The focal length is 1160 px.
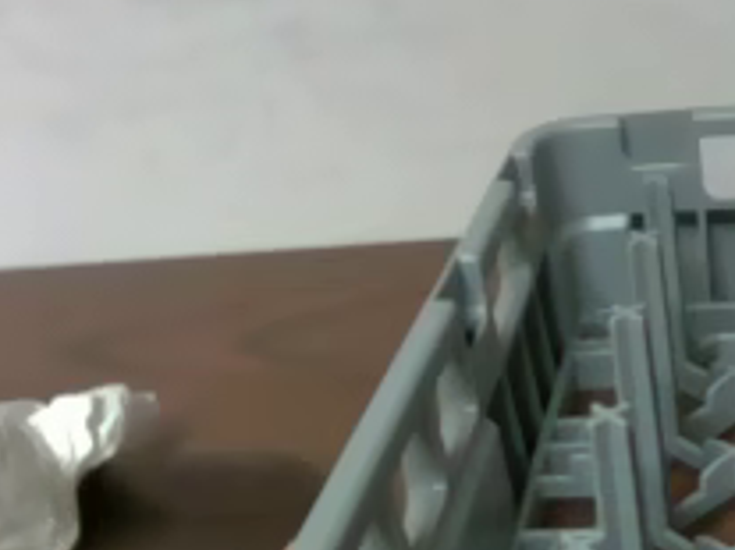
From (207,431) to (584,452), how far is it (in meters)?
0.175

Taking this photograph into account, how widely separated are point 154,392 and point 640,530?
0.297 metres

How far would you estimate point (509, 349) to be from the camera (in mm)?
391

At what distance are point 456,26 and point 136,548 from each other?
0.301 metres

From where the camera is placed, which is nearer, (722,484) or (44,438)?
(722,484)

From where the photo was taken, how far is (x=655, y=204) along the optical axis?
466mm

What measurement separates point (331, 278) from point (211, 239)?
3.64 inches

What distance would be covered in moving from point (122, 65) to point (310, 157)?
10.4 centimetres

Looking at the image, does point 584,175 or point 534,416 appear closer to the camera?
point 534,416

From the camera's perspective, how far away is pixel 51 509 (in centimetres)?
43.4

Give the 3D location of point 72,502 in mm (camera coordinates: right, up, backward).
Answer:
(-102, -83, -446)

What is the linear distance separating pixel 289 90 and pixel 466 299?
29.7cm

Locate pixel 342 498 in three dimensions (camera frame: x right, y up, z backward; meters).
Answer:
(-0.005, -0.049, -0.260)

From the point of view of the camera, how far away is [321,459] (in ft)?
1.537

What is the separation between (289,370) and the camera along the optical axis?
544 mm

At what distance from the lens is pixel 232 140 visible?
2.159 feet

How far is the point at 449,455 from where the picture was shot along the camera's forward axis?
32.8 cm

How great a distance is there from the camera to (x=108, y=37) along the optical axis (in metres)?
0.653

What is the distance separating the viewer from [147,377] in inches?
22.27

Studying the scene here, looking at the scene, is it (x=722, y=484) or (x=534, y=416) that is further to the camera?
(x=534, y=416)

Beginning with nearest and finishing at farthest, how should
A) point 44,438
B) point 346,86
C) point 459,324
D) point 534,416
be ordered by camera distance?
point 459,324 < point 534,416 < point 44,438 < point 346,86

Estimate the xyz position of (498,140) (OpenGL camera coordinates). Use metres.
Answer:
(0.070, 0.070, -0.615)

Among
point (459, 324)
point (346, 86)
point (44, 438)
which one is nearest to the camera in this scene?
point (459, 324)
